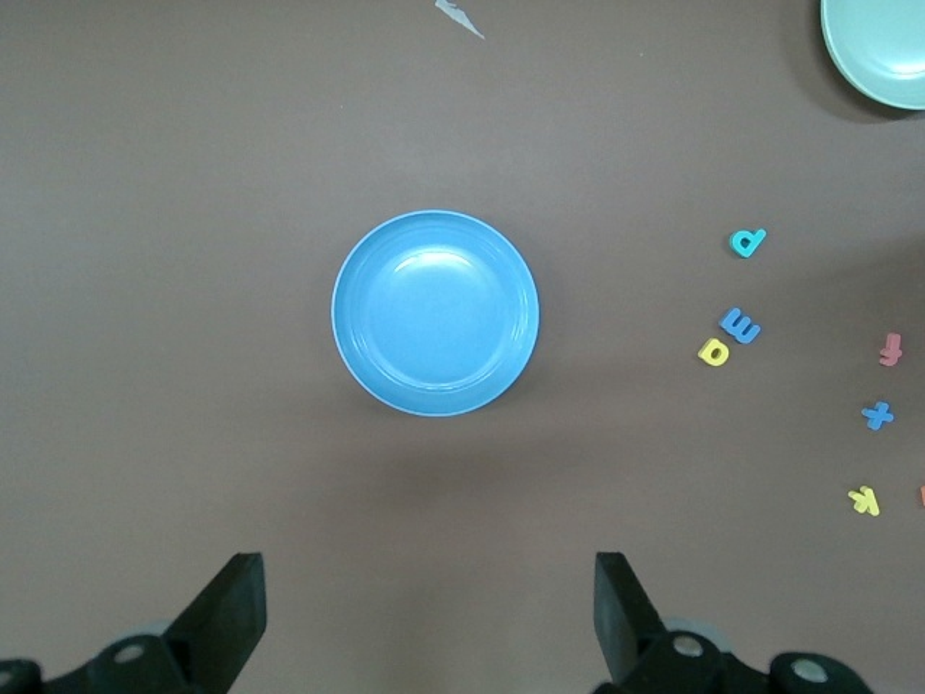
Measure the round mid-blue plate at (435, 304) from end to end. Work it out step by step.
Physical span ≈ 19.7 cm
Edges: (362, 240), (508, 386)
Span in pixels = sqrt((508 - 362)^2 + (386 - 240)^2) = 206 px
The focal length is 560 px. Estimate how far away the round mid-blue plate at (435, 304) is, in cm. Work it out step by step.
Depth = focal length * physical span / span in pixels = 560 * 19.7 / 206 = 53.6 cm
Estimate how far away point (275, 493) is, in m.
0.589
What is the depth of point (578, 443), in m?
0.583
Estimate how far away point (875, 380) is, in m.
0.575
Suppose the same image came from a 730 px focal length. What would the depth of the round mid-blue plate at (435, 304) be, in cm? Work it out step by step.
Depth = focal length * physical span / span in pixels = 730 * 19.7 / 206 = 69.8 cm
